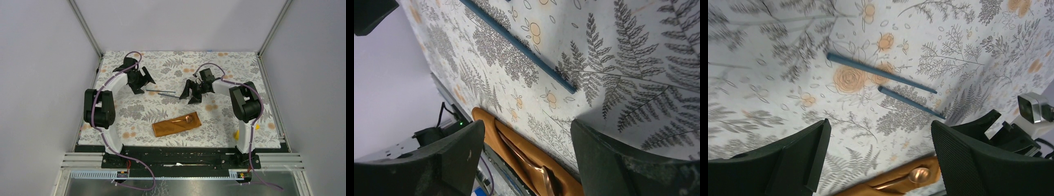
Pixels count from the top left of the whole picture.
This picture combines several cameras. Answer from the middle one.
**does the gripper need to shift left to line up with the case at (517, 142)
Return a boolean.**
true

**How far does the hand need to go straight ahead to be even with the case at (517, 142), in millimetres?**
34

